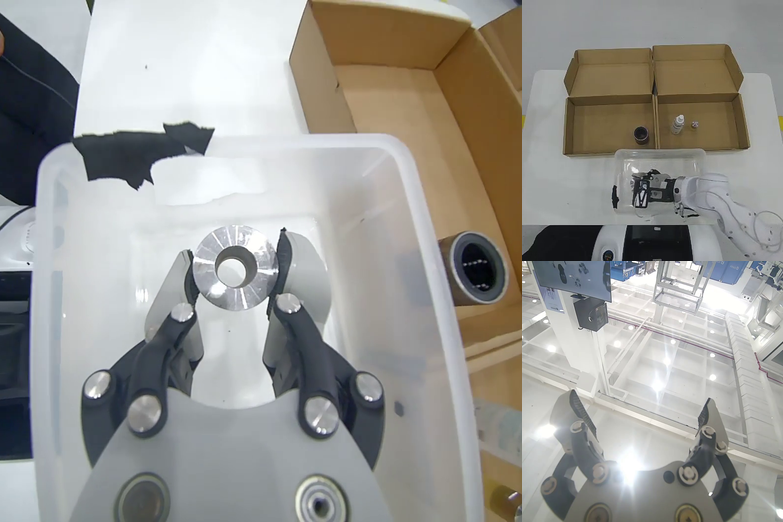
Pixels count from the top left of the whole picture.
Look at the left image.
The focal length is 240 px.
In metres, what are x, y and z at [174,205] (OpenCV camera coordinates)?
(-0.066, -0.042, 0.172)

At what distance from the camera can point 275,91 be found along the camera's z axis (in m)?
0.249

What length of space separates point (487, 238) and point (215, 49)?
0.321 meters

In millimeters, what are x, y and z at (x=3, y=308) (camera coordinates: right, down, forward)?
(-563, 107, 453)

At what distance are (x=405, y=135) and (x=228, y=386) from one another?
31.3 cm

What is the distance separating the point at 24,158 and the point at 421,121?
0.630 m

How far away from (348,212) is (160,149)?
0.454 feet

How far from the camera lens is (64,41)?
32.30 inches

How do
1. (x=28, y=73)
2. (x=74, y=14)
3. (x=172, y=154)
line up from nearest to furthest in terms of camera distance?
1. (x=172, y=154)
2. (x=28, y=73)
3. (x=74, y=14)

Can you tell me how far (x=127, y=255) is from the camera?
0.186 meters

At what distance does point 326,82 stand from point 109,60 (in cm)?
23.0

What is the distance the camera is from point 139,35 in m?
0.235

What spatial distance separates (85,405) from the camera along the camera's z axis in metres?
0.061

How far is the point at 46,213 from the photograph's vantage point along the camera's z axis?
0.100m

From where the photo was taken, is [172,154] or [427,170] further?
[427,170]

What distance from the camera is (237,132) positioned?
230mm

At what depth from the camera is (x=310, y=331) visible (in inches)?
3.24

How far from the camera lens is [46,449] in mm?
84

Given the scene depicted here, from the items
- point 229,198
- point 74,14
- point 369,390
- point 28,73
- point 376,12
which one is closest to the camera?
point 369,390

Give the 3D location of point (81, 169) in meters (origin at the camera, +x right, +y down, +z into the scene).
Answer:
(-0.095, -0.048, 0.113)

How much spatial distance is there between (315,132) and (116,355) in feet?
0.863

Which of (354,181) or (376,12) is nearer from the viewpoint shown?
(354,181)

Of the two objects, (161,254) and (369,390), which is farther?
(161,254)
